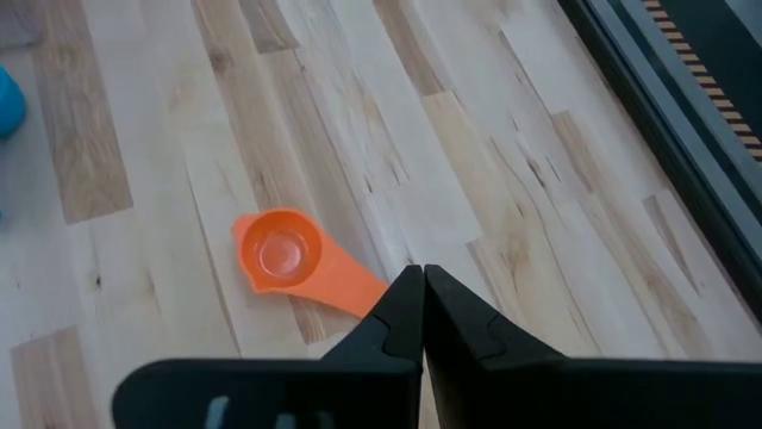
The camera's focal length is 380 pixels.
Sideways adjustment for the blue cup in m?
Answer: left 0.29m
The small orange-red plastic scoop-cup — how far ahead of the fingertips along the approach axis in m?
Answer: approx. 0.17m
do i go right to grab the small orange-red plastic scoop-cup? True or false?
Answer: false
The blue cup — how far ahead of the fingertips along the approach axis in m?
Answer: approx. 0.20m
